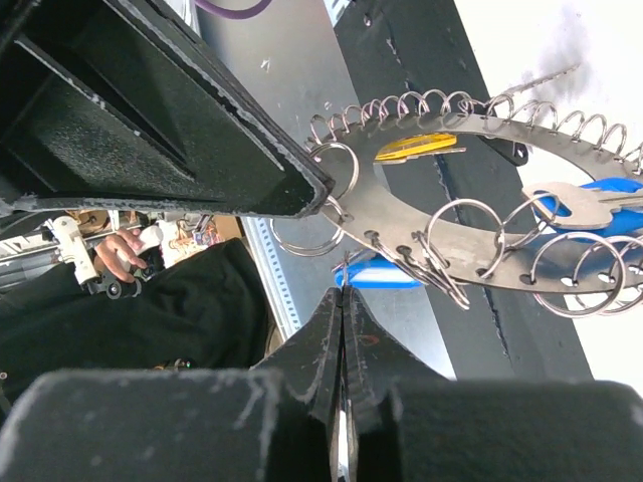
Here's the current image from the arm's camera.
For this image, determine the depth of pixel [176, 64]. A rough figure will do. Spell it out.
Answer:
Eleven centimetres
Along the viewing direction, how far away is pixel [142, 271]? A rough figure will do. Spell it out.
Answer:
Eighty-two centimetres
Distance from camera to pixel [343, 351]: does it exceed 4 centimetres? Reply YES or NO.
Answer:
YES
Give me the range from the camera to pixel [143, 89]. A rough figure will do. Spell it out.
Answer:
Twelve centimetres
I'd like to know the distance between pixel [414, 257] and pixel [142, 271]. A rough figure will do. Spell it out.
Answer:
Seventy-nine centimetres
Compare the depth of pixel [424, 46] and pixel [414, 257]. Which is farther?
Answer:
Pixel [424, 46]
